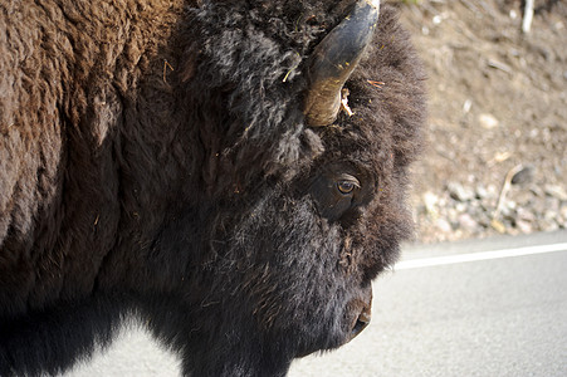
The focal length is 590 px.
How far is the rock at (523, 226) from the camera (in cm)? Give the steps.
Edge pixels: (515, 224), (532, 229)
Physical size: about 22.7 cm
Apparent size = sqrt((532 - 515)^2 + (229 - 224)^2) = 18 px
Distance from the camera = focal length * physical size / apparent size = 590 * 22.7 / 18 = 744.1 cm
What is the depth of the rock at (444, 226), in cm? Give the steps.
Edge pixels: (436, 220), (451, 231)
Physical size: about 23.1 cm
Apparent size = sqrt((451 - 436)^2 + (231 - 220)^2) = 19 px
Distance from the camera = focal length * physical size / apparent size = 590 * 23.1 / 19 = 717.3 cm
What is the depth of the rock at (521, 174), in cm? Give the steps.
Edge pixels: (510, 179), (534, 172)
Physical size: about 35.1 cm
Apparent size = sqrt((534 - 510)^2 + (179 - 172)^2) = 25 px
Distance from the camera = focal length * physical size / apparent size = 590 * 35.1 / 25 = 828.4 cm
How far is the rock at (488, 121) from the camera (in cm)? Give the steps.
Edge pixels: (478, 121), (498, 121)
Physical size: about 33.2 cm
Apparent size = 498 - 478 = 20 px
Distance from the camera = focal length * physical size / apparent size = 590 * 33.2 / 20 = 979.4 cm
